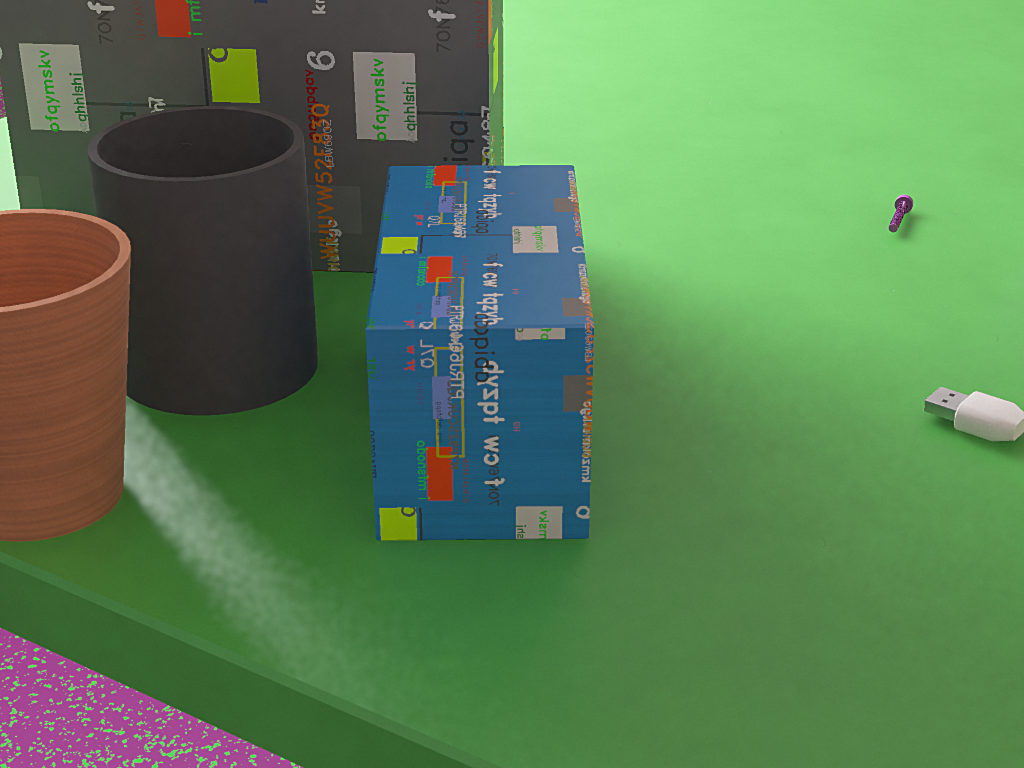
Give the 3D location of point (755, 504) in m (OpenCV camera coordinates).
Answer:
(0.075, 0.037, 0.519)

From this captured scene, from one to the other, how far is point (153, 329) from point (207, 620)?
126 millimetres

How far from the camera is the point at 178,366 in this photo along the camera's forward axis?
0.560 m

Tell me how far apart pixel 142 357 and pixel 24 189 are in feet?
0.453

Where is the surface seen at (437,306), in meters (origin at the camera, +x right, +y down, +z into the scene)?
(-0.021, -0.022, 0.478)

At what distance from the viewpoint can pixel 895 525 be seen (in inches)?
20.01

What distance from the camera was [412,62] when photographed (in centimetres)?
62.4

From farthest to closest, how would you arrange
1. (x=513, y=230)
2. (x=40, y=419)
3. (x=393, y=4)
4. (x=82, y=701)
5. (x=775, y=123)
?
(x=82, y=701)
(x=775, y=123)
(x=393, y=4)
(x=513, y=230)
(x=40, y=419)

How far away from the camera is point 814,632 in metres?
0.462

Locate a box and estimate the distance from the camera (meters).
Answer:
[480,356], 0.472 meters

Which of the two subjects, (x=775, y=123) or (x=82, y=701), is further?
(x=82, y=701)

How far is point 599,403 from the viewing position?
575mm

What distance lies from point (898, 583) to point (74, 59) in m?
0.362

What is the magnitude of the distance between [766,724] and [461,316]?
0.139m

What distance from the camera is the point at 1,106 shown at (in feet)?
8.757

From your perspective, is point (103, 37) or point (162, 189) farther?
point (103, 37)

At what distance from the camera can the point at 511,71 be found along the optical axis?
2.919 ft

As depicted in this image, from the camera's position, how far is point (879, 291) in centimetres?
65.2

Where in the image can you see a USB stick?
(978, 414)
